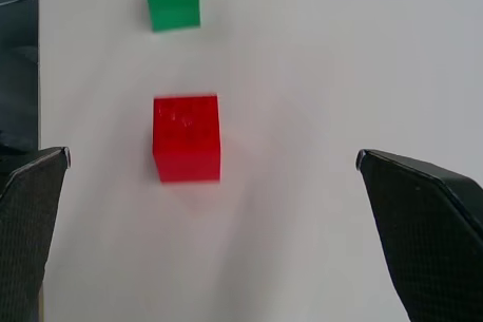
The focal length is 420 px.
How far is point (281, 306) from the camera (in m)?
0.18
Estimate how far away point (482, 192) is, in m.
0.07
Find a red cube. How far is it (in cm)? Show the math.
Position in the image: (186, 133)
Opposite edges: (153, 139), (219, 138)
Span in pixels = √((219 - 153)² + (139 - 138)²) = 66 px
Real span ≈ 3.0 cm
Distance = focal length · real span / span in pixels = 420 · 3.0 / 66 = 19.1 cm
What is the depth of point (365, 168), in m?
0.10
